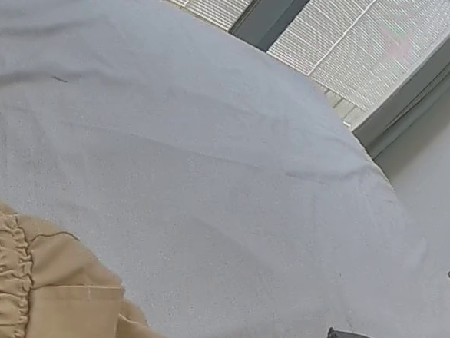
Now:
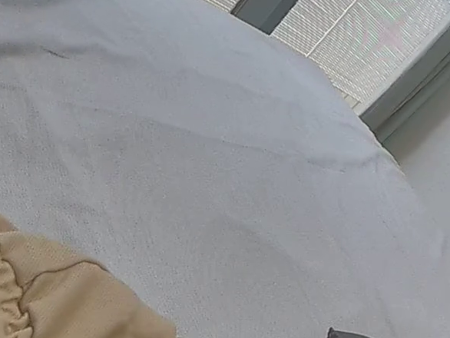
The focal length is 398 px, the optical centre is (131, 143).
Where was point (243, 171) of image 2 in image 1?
[220, 182]
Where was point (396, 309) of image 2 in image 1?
[359, 309]
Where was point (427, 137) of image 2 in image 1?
[426, 146]
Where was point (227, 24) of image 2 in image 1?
[222, 43]
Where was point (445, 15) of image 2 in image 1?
[441, 33]
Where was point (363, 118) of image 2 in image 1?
[359, 129]
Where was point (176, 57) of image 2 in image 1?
[168, 79]
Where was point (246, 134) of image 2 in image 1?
[227, 149]
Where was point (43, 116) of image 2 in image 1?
[47, 133]
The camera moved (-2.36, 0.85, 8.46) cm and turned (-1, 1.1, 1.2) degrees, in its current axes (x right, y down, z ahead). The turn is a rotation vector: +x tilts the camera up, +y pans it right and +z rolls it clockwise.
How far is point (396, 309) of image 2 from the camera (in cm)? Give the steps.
Match in image 1: (359, 309)
Lens distortion: too large to triangulate
Depth ≈ 48.9 cm
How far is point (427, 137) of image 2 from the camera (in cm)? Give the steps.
Match in image 1: (426, 146)
Lens distortion: too large to triangulate
Depth ≈ 172.4 cm
